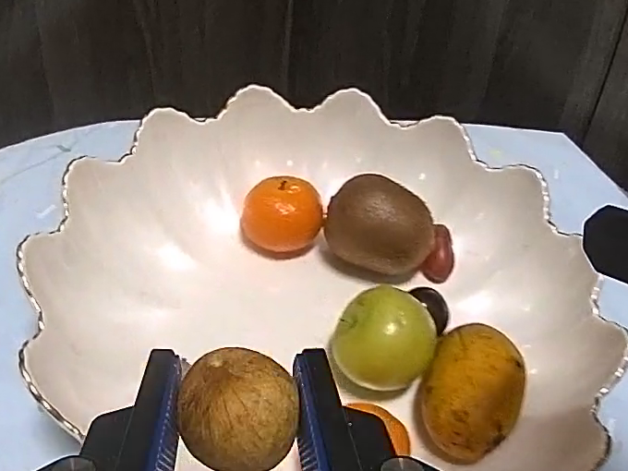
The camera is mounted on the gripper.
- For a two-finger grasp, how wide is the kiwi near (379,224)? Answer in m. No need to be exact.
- Around 0.06 metres
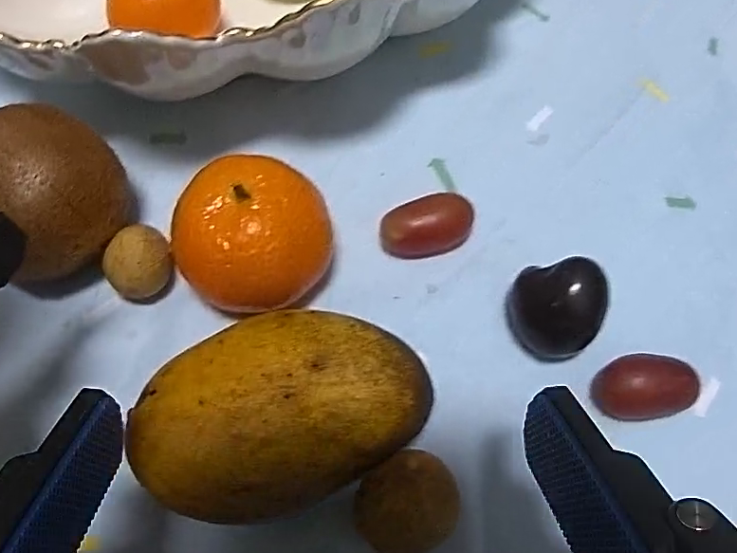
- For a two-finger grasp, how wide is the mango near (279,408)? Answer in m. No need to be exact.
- Around 0.05 metres
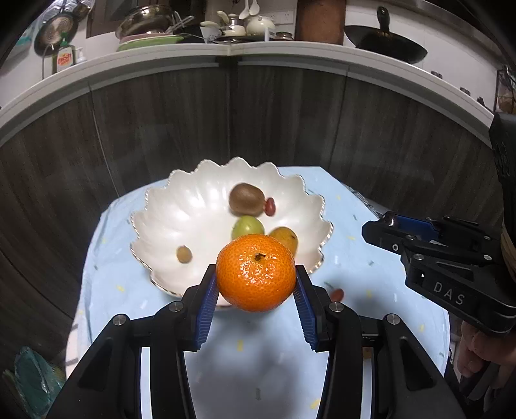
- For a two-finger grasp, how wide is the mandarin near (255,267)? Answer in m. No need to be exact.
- Around 0.04 metres
